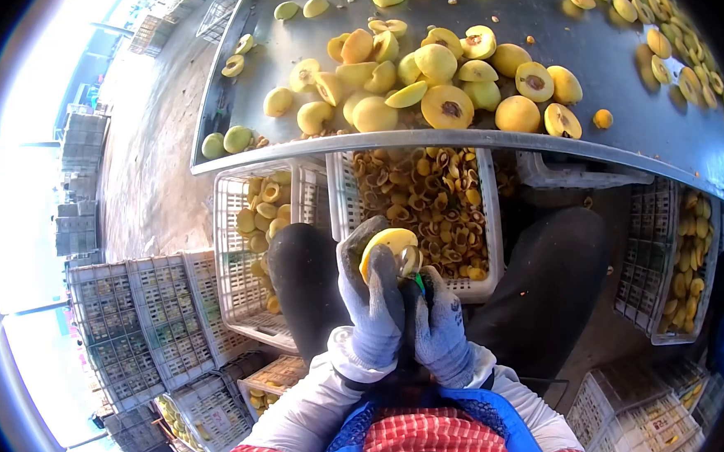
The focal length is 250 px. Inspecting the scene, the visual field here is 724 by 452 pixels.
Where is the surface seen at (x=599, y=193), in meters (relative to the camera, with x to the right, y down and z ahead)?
(0.707, -0.114, 0.500)

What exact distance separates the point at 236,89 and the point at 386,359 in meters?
0.68

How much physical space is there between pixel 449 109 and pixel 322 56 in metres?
0.30

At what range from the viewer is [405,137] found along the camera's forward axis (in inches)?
12.46

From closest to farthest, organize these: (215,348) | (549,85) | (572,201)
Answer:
(549,85) → (572,201) → (215,348)

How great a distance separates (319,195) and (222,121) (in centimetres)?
34.9

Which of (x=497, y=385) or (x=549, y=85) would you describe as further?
(x=549, y=85)

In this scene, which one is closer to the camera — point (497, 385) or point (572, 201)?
point (497, 385)

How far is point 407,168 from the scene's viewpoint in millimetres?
584

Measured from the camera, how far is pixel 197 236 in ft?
3.89

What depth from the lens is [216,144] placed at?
0.50 metres

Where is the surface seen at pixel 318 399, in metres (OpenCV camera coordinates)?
(-0.055, 0.205, 0.247)

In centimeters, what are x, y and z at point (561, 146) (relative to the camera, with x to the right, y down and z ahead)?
(24.8, -10.5, 23.4)

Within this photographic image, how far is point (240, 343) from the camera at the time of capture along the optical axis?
0.95 meters

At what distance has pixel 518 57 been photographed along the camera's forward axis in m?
0.26

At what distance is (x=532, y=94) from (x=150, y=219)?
232.2 cm

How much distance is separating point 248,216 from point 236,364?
0.71m

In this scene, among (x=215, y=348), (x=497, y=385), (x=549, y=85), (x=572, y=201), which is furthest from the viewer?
(x=215, y=348)

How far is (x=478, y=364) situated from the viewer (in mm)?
236

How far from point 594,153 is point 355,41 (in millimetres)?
388

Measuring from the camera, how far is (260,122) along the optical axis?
0.48 m

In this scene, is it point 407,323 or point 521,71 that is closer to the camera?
point 407,323

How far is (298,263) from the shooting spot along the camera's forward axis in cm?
39.8
